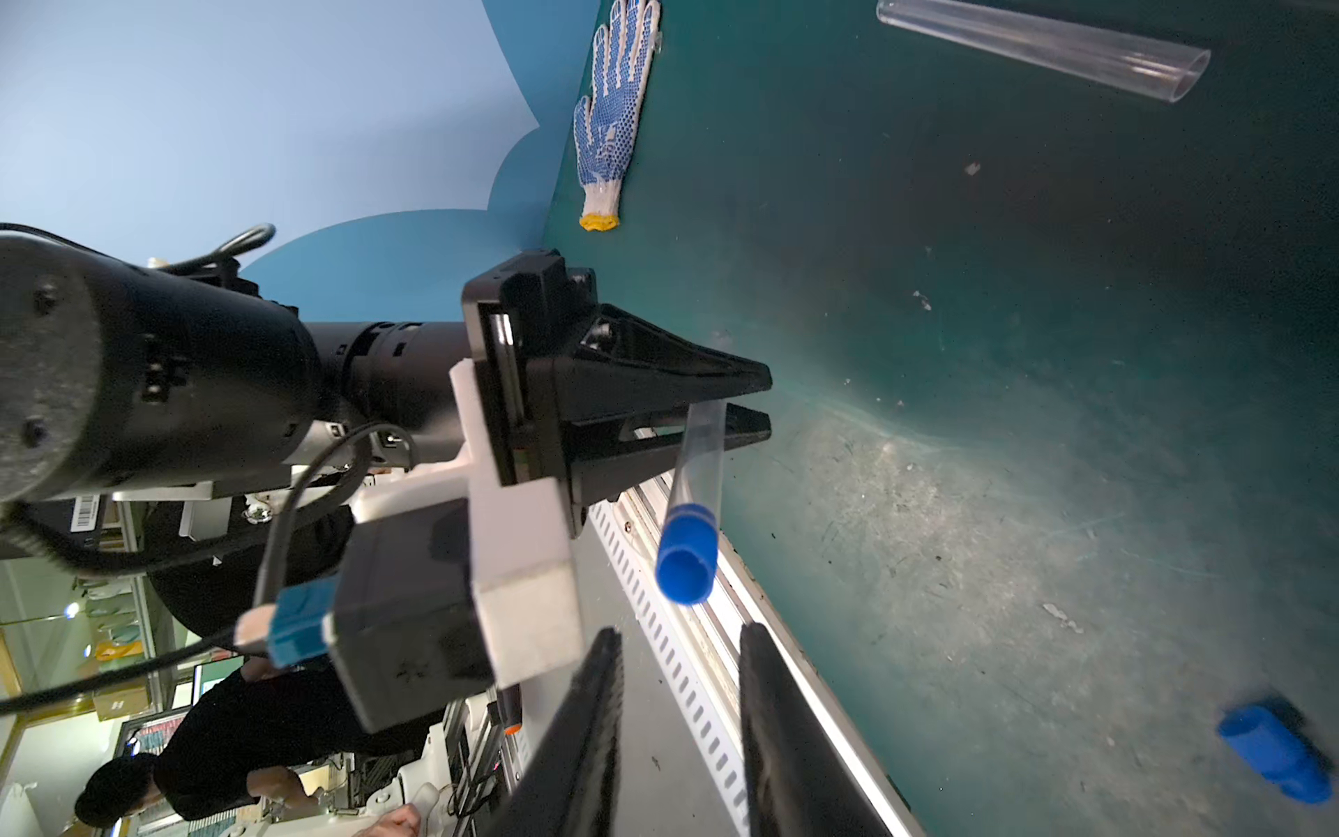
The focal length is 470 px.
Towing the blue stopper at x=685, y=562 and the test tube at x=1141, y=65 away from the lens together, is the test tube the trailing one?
no

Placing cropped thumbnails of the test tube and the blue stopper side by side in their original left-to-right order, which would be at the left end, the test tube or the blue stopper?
the blue stopper

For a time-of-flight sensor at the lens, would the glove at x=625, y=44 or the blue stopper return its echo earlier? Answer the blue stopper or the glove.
the blue stopper

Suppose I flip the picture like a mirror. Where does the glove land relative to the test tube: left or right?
right

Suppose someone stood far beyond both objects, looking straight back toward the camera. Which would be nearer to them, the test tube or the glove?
the glove

